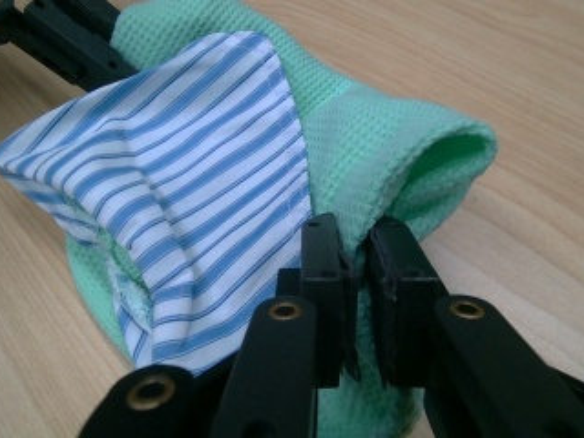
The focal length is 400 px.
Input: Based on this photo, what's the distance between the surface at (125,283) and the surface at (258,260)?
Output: Best guess: 3.9cm.
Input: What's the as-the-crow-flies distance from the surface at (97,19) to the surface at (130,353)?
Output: Roughly 11.6cm.
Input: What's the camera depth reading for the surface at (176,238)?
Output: 10.7cm.
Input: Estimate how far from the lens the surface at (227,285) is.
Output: Maybe 10.5cm.
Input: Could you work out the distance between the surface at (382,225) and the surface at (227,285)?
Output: Best guess: 4.3cm.
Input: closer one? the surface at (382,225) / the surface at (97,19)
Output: The closer one is the surface at (382,225).
